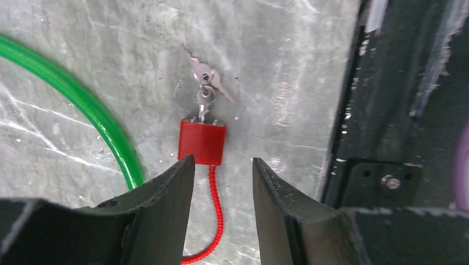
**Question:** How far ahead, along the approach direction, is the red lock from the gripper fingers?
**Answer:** approx. 2.6 cm

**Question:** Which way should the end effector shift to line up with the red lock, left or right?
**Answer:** left

